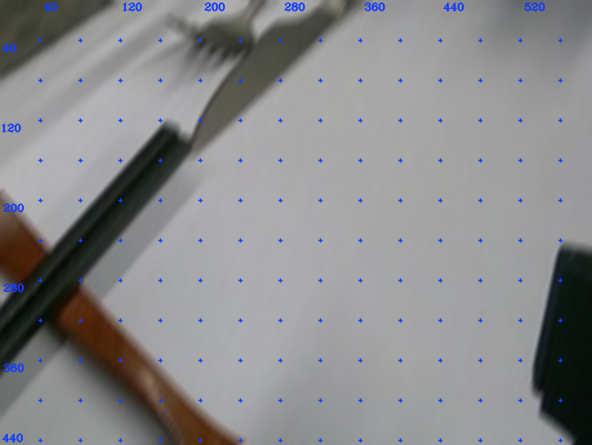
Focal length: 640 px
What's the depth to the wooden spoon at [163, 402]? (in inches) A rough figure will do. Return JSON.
{"value_in": 6}
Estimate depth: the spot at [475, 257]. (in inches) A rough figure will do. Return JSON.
{"value_in": 9}
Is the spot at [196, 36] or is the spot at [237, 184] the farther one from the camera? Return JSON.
{"value": "spot at [196, 36]"}
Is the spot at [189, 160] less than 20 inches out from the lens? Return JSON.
{"value": true}
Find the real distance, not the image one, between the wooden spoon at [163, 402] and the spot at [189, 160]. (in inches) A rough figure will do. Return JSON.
{"value_in": 4}
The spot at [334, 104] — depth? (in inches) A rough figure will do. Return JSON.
{"value_in": 10}
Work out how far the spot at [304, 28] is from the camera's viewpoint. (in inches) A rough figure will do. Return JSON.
{"value_in": 12}
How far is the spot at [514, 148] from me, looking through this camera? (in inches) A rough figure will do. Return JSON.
{"value_in": 11}
